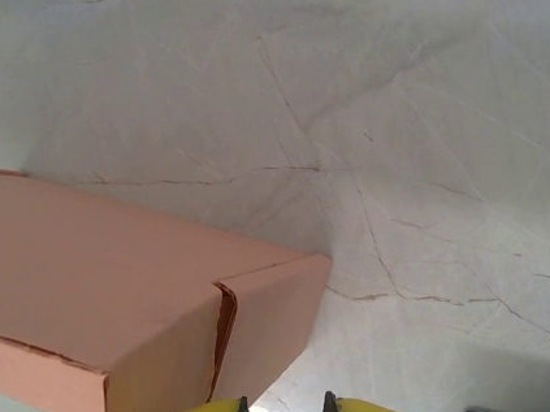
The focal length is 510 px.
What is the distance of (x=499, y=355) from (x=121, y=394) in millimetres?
154

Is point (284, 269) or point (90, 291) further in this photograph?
point (284, 269)

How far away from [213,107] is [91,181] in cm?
6.7

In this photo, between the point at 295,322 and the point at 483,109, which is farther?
the point at 483,109

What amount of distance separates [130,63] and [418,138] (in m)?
0.126

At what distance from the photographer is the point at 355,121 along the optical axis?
197 millimetres

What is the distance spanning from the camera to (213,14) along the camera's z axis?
8.44 inches

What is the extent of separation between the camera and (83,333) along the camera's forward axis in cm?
7.5

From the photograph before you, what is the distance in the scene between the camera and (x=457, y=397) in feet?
0.609

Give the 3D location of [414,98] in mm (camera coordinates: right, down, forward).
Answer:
(52, -40, 191)

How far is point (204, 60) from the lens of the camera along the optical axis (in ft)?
0.706

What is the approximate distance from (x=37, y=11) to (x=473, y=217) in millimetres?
212

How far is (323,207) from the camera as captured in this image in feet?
0.659

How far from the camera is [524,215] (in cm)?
18.0

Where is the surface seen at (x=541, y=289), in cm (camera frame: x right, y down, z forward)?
(9.4, 3.0, 17.8)

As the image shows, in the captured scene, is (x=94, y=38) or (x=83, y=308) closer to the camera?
(x=83, y=308)

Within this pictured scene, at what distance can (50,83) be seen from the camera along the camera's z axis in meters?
0.237

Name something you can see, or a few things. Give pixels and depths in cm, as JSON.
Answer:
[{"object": "tabletop", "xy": [451, 115], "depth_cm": 18.7}, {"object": "box", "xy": [61, 282], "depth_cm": 9.3}]
